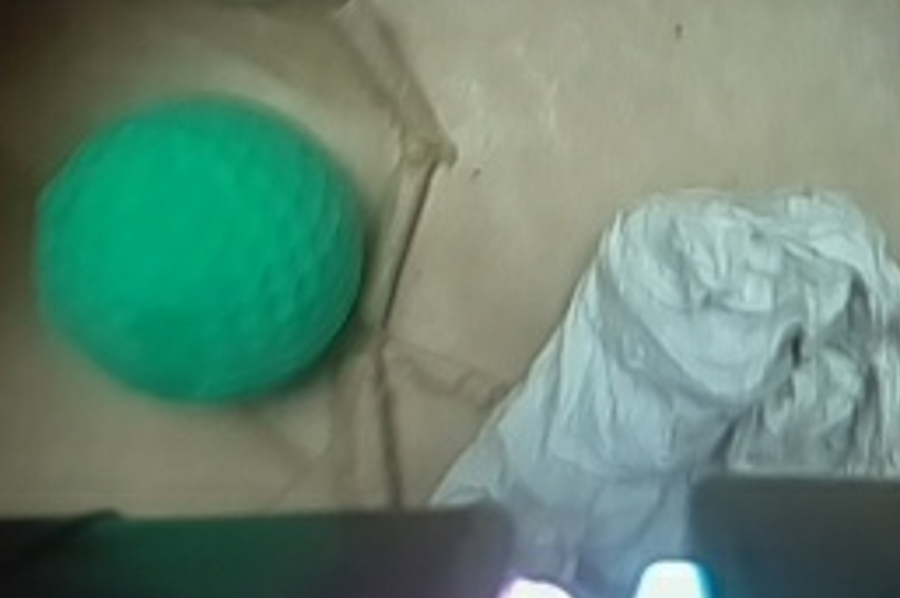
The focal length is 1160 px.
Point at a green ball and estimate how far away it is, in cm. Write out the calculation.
Pixel: (197, 225)
Edges: (36, 250), (362, 250)
Apparent size = 362 - 36 = 326 px
Physical size ~ 4.0 cm
Distance = focal length * physical size / apparent size = 1160 * 4.0 / 326 = 14.2 cm
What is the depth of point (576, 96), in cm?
17.5
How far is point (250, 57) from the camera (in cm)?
17.4
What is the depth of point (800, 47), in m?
0.173
